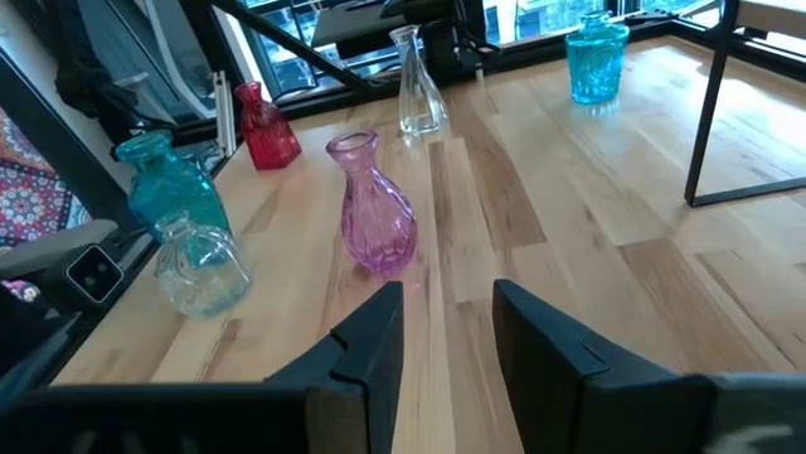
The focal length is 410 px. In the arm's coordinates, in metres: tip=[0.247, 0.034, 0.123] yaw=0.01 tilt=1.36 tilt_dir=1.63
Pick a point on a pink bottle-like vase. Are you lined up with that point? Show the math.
Pink bottle-like vase: pixel (379, 222)
Going straight down, the gripper lands: below the picture
Error right in the picture ≈ -0.052 m
Error up in the picture ≈ 0.178 m
Picture right, in the arm's axes = (cos(yaw), sin(yaw)) = (cos(0.01), sin(0.01)) = (1.000, 0.010)
Picture up, in the arm's axes = (-sin(yaw), cos(yaw)) = (-0.010, 1.000)
Move = error right × picture right + error up × picture up = -0.052 × (1.000, 0.010) + 0.178 × (-0.010, 1.000) = (-0.054, 0.177) m
Goal = tip + move = (0.247, 0.034) + (-0.054, 0.177) = (0.193, 0.211) m
Distance to move = √((-0.054)² + 0.177²) = 0.185 m
Lined up (within 0.02 m)? 0.185 ≥ 0.02, so no
